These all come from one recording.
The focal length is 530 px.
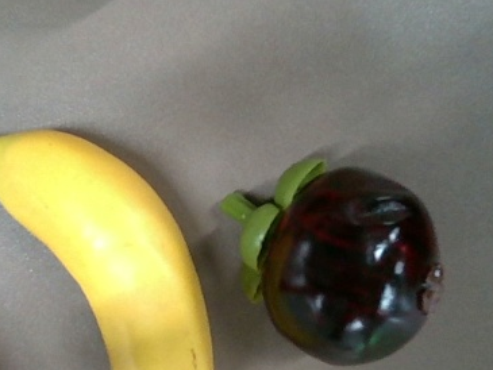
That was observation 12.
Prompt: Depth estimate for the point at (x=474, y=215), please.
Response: The depth is 20.4cm.

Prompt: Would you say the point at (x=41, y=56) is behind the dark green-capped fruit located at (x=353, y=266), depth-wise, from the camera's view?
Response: Yep.

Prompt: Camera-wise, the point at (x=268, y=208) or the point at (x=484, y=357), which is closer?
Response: That's the point at (x=268, y=208).

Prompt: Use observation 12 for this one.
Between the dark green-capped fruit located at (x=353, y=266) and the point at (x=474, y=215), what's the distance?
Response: My estimate is 7.9cm.

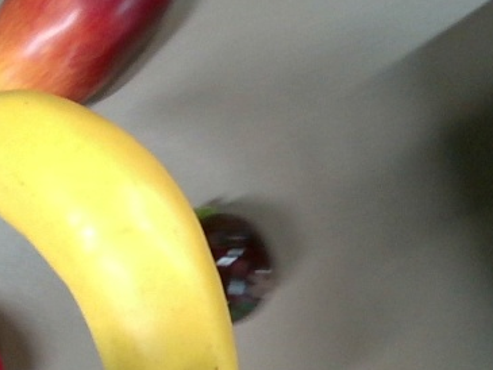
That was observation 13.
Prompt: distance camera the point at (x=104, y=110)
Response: I'd say 31.1cm.

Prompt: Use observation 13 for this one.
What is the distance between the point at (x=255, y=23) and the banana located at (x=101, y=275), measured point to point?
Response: That's roughly 21.8cm.

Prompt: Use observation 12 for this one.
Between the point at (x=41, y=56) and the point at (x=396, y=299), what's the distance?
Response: ~14.7cm

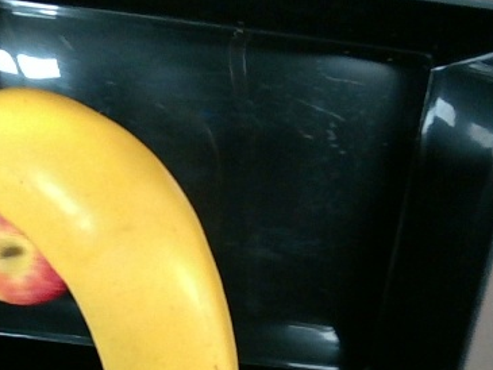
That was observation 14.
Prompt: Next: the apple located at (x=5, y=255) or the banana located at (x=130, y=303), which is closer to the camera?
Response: The banana is closer.

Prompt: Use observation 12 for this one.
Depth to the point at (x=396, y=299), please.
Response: It's 15.0cm away.

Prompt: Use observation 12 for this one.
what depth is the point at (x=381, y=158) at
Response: Somewhere near 20.0cm.

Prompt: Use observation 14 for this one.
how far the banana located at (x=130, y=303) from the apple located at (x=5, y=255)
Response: Estimated: 18.0cm.

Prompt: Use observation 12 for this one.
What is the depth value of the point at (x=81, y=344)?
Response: Roughly 20.1cm from the viewpoint.

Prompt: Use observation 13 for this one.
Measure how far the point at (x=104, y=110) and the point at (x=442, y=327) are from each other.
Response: Roughly 24.3cm.

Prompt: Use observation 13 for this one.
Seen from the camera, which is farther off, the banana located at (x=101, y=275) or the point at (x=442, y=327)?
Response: Probably the point at (x=442, y=327).

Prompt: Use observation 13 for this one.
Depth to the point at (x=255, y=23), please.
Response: I'd say 30.4cm.

